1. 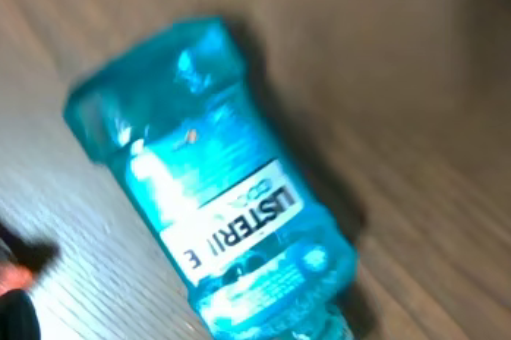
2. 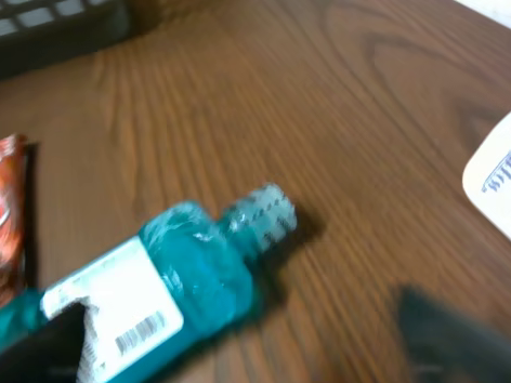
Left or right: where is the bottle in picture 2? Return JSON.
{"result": "left"}
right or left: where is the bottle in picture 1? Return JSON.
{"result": "left"}
